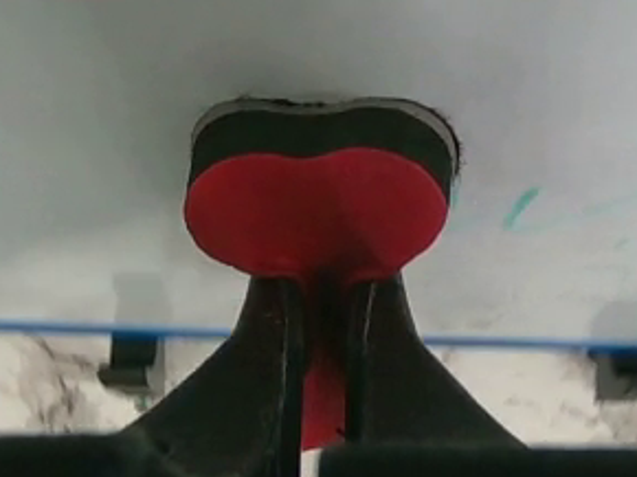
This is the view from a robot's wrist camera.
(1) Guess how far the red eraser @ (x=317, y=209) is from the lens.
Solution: 117 mm.
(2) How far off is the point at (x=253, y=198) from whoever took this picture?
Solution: 116 mm.
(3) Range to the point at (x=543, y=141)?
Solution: 131 mm.
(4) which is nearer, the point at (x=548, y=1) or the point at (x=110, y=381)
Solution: The point at (x=548, y=1).
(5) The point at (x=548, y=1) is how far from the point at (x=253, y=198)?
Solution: 46 mm.
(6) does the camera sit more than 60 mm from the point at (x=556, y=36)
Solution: Yes.
